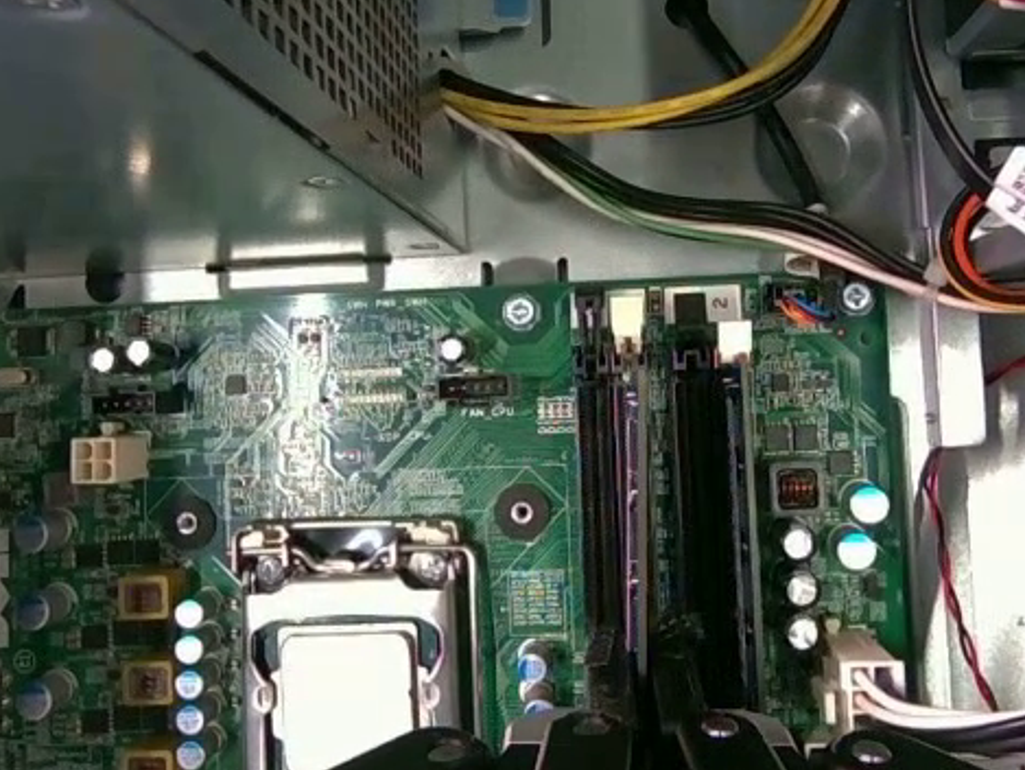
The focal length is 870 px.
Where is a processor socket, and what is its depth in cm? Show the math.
Location: (361, 611)
Edges: (248, 662), (477, 646)
Apparent size = √((477 - 248)² + (662 - 646)²) = 230 px
Physical size ≈ 4.9 cm
Depth = focal length × physical size / apparent size = 870 × 4.9 / 230 = 18.5 cm
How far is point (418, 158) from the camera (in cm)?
16.0
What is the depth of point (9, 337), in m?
0.198
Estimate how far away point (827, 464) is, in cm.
18.3
